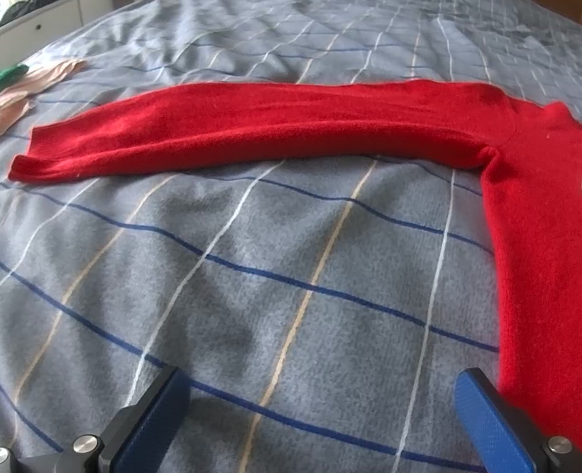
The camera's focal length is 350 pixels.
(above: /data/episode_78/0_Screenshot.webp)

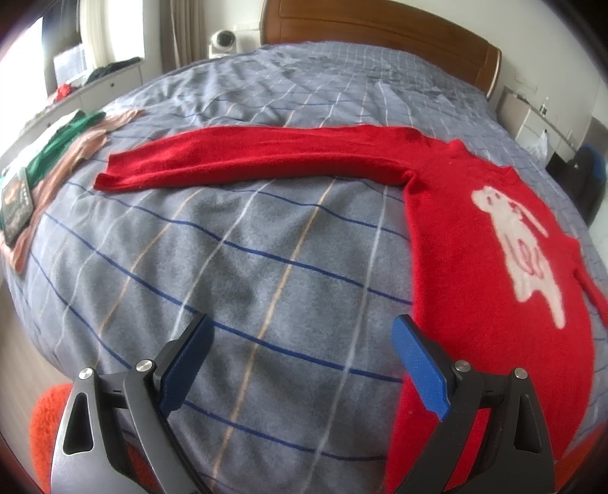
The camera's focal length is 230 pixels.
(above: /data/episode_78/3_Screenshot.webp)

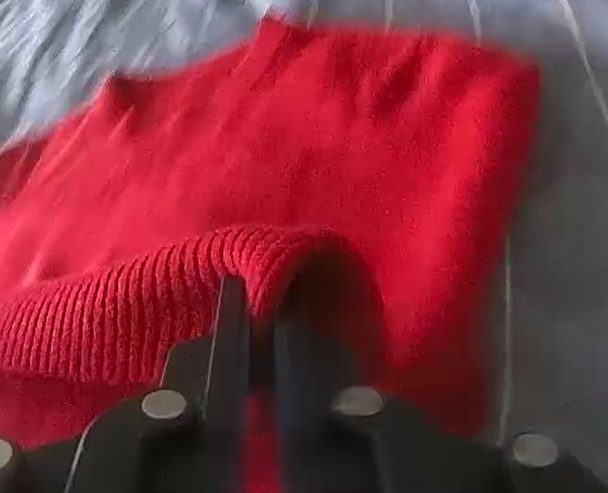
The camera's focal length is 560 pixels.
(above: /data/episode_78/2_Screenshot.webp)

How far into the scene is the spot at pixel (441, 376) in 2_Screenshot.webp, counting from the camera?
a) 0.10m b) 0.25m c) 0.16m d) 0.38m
c) 0.16m
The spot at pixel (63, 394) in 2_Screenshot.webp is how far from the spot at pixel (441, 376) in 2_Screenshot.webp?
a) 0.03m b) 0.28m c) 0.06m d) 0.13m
d) 0.13m
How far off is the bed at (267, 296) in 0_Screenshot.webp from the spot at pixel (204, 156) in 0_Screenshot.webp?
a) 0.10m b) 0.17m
a) 0.10m
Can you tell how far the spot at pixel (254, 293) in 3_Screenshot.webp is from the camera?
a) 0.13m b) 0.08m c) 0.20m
a) 0.13m
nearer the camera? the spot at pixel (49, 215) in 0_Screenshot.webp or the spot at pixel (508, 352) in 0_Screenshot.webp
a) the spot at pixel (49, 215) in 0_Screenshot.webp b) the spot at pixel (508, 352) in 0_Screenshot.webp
b) the spot at pixel (508, 352) in 0_Screenshot.webp
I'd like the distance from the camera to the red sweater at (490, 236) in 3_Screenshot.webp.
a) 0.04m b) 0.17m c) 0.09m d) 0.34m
b) 0.17m
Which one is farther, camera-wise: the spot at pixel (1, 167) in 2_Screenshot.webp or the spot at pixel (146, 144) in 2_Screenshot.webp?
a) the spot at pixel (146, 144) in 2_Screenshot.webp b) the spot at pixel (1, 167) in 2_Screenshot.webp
b) the spot at pixel (1, 167) in 2_Screenshot.webp
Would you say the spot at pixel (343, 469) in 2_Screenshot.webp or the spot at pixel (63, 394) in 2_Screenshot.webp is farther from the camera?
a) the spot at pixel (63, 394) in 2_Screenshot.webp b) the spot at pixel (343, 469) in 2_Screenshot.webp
a) the spot at pixel (63, 394) in 2_Screenshot.webp
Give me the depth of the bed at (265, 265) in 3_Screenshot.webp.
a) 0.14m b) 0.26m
a) 0.14m
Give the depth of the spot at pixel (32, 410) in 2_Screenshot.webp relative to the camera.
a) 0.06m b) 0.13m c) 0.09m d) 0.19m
d) 0.19m
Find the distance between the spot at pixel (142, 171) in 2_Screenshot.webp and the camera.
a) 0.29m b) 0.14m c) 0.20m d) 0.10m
a) 0.29m
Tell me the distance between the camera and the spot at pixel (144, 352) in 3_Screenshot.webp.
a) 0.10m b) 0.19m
a) 0.10m
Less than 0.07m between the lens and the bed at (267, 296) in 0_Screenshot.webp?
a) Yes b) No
b) No
